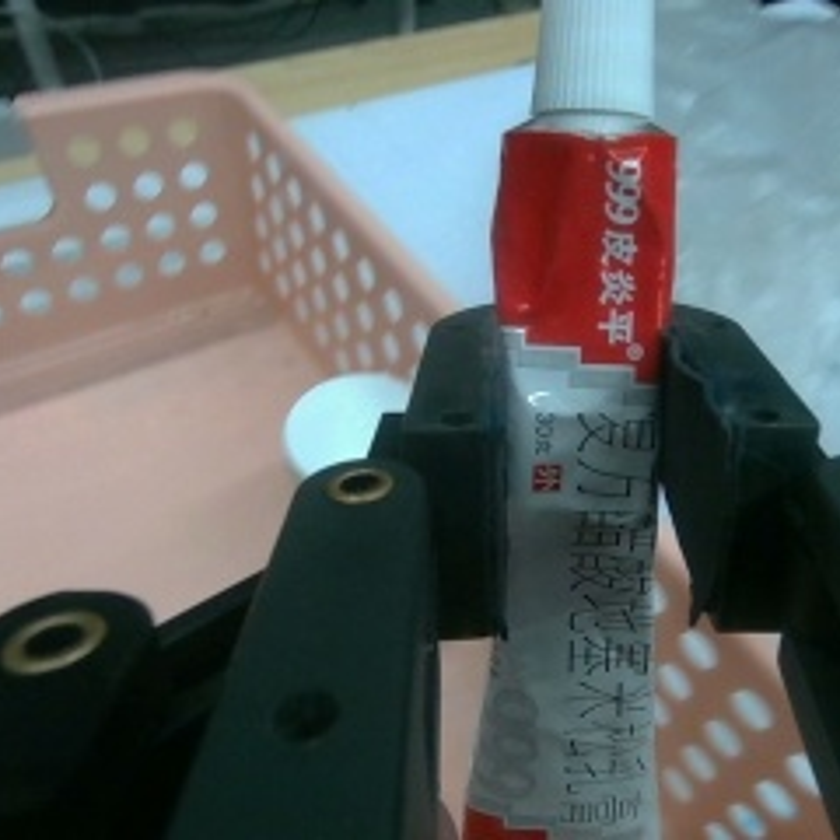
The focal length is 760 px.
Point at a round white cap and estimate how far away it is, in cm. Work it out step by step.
Location: (593, 75)
Opposite edges: (540, 59), (652, 59)
Size in pixels = 652 − 540 = 112 px
Real size ≈ 1.6 cm
Distance = focal length × real size / size in pixels = 760 × 1.6 / 112 = 10.9 cm
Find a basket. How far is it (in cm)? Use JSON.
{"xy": [57, 365], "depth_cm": 26.1}
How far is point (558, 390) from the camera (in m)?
0.099
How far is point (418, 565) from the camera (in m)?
0.066
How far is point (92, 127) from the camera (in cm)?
22.7
